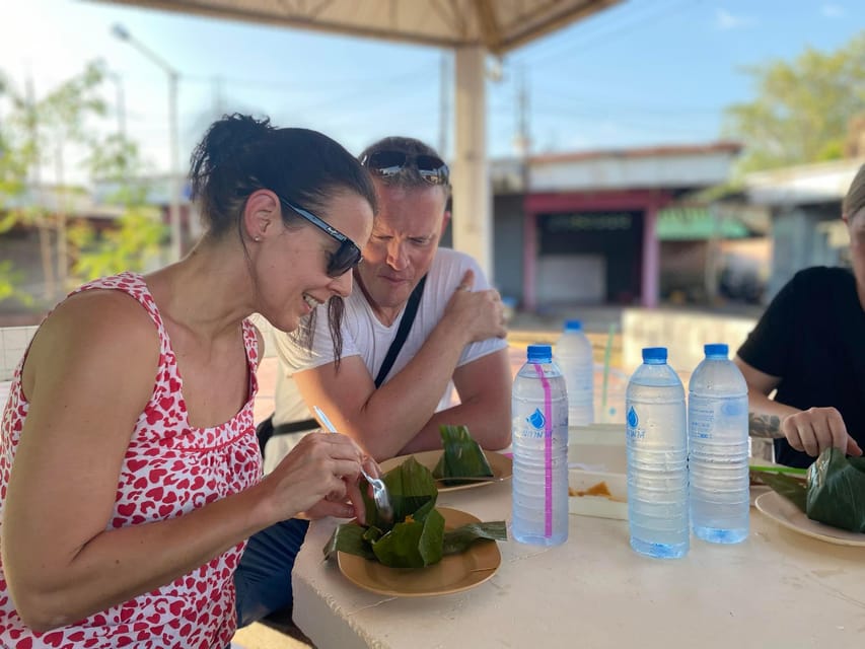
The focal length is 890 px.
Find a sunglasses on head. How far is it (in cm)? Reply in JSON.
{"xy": [405, 159], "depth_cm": 134.7}
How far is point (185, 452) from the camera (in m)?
0.960
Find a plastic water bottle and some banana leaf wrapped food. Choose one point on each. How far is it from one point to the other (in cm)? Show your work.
Plastic water bottle: at (657, 458), depth ≈ 97.3 cm
Banana leaf wrapped food: at (409, 524), depth ≈ 91.5 cm
Offset in the image plane ≈ 27.7 cm
Depth offset = 97.3 - 91.5 = 5.8 cm
Straight-line distance = √(offset in the image plane² + depth offset²) = √(27.7² + 5.8²) = 28.3 cm
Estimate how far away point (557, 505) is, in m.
0.995
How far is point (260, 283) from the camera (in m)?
0.999
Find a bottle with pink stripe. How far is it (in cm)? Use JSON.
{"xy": [539, 450], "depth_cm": 98.9}
